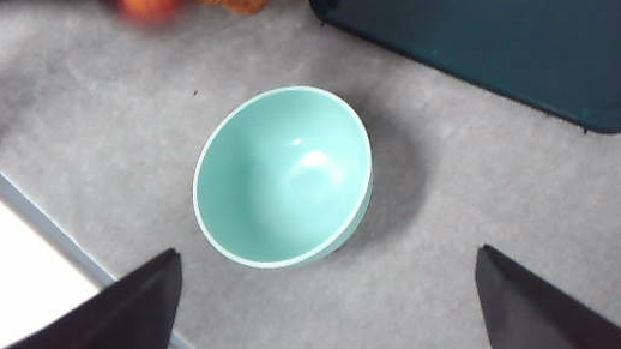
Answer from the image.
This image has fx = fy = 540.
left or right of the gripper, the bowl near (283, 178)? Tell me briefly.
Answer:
With the gripper as reference, the bowl near (283, 178) sits to the left.
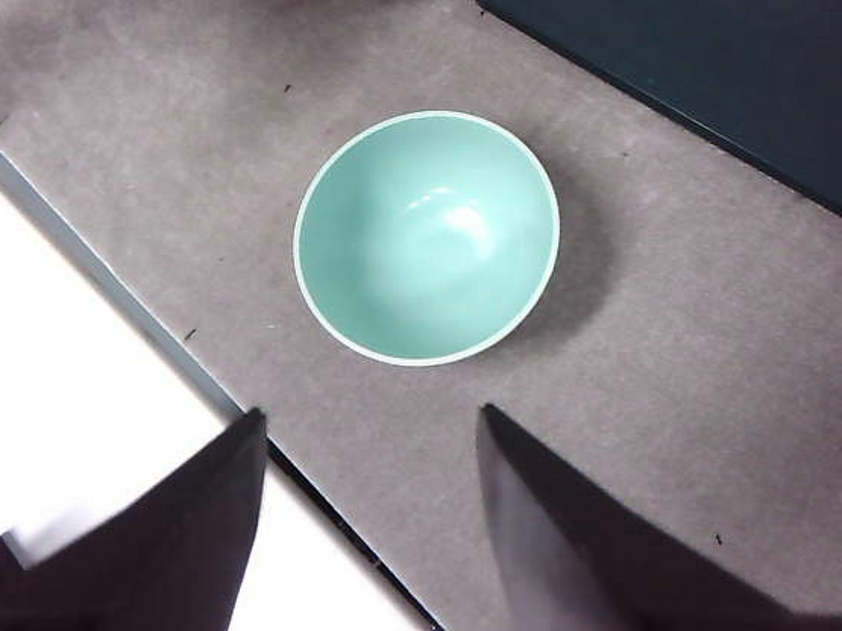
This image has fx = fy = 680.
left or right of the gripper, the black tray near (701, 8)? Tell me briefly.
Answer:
With the gripper as reference, the black tray near (701, 8) sits to the right.
